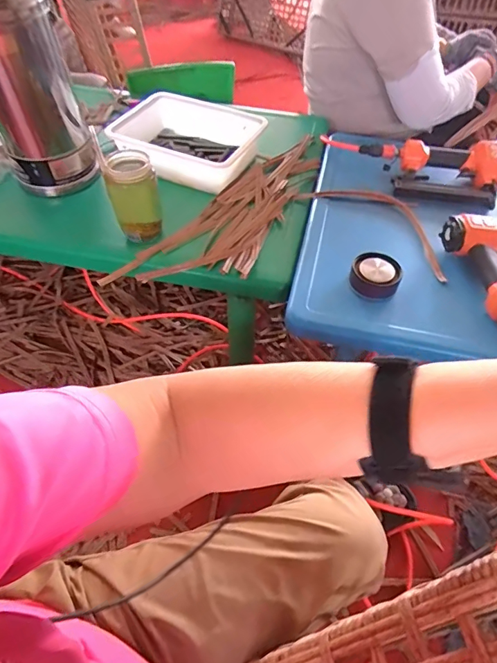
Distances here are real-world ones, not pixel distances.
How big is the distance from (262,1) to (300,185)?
6.360 feet

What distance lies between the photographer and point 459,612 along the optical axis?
0.264 metres

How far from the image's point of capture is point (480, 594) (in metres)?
0.257

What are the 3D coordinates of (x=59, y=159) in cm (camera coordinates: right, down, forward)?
(-31.5, -28.9, 75.5)

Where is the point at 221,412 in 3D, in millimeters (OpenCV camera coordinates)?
(-16, 48, 265)

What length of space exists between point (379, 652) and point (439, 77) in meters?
1.023

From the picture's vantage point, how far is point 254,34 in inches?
90.48

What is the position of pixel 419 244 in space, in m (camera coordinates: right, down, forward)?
(0.285, -0.145, 0.728)

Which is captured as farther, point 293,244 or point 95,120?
point 95,120

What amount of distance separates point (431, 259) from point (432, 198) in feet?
0.605

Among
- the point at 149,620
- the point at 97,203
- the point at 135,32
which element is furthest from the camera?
the point at 135,32

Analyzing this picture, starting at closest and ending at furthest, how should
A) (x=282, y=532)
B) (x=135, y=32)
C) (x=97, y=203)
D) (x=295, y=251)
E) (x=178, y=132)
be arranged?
(x=282, y=532)
(x=295, y=251)
(x=97, y=203)
(x=178, y=132)
(x=135, y=32)

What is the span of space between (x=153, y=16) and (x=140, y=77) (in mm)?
1515

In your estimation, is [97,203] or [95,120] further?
[95,120]

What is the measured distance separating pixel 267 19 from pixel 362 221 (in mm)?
2053

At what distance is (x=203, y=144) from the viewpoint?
35.21 inches

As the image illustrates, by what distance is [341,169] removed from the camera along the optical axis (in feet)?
2.859

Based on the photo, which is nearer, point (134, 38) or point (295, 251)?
point (295, 251)

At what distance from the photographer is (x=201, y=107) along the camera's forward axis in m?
0.887

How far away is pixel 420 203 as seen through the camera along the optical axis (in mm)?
828

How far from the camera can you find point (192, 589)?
430 millimetres

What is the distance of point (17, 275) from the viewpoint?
4.076 feet

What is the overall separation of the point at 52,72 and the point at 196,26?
5.229 feet
